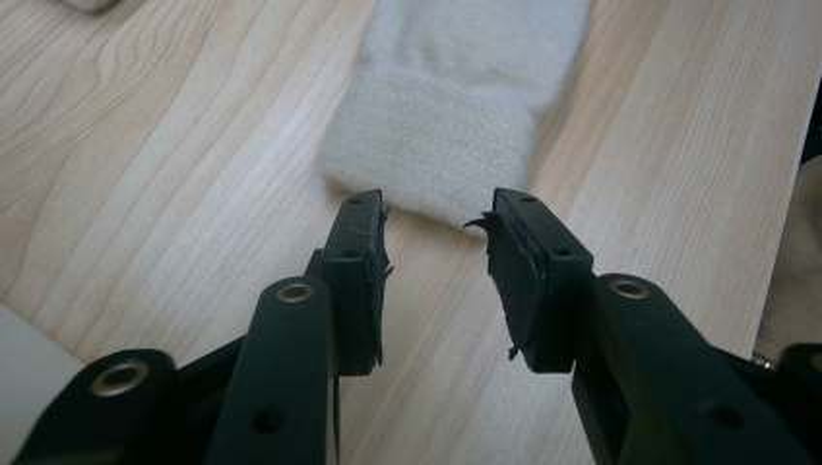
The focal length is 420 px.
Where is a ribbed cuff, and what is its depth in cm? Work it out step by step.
Position in the image: (433, 146)
Endpoints: (336, 115), (524, 177)
Span in the image = √((524 − 336)² + (177 − 115)²) = 198 px
Actual span ≈ 7.3 cm
Depth = focal length × actual span / span in the image = 420 × 7.3 / 198 = 15.5 cm
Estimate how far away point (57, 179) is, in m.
0.152
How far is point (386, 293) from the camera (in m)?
0.148
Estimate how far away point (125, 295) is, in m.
0.140
